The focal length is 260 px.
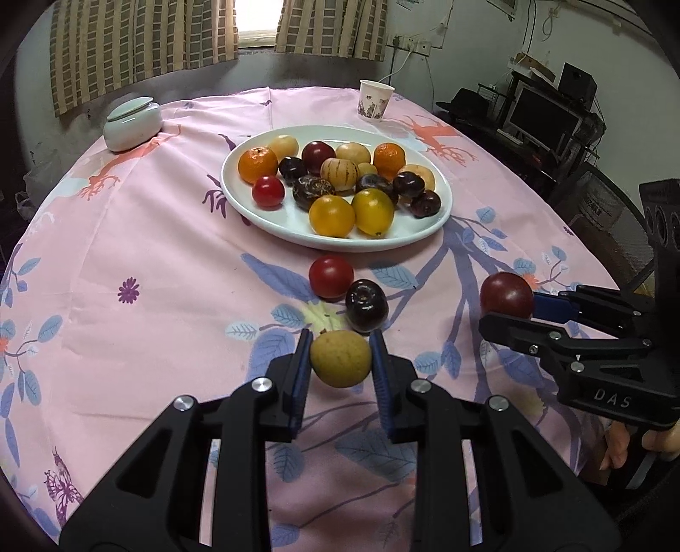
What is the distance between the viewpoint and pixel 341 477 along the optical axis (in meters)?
0.11

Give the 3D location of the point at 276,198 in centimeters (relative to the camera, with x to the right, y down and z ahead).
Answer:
(-5.9, -6.6, 23.4)

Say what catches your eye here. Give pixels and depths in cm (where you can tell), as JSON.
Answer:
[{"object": "paper cup", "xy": [376, 100], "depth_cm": 43.7}, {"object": "small tan fruit", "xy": [340, 360], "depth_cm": 10.2}, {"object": "pale lidded jar", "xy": [133, 123]}, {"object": "white plate", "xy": [276, 212], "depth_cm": 24.1}, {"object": "dark plum", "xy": [366, 305], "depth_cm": 16.5}, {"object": "red tomato", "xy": [330, 276], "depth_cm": 18.2}]

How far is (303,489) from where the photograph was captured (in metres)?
0.10

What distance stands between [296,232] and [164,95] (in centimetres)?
117.4

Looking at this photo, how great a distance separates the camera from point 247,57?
777 mm

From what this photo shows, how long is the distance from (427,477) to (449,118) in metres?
1.51

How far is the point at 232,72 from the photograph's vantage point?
80.8cm

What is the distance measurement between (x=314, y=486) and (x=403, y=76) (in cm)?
146.2

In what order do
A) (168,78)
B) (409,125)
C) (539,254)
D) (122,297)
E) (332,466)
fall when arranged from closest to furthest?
(332,466), (122,297), (539,254), (409,125), (168,78)

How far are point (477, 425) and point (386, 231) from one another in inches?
7.26

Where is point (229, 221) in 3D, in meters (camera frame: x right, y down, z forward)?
(-0.106, -0.045, 0.232)

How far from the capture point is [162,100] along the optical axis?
2.497 ft

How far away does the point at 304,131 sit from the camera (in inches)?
13.21

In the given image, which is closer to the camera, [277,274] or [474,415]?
[474,415]

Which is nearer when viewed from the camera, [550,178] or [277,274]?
[277,274]

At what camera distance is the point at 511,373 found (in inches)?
6.53

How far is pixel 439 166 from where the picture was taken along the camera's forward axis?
367mm
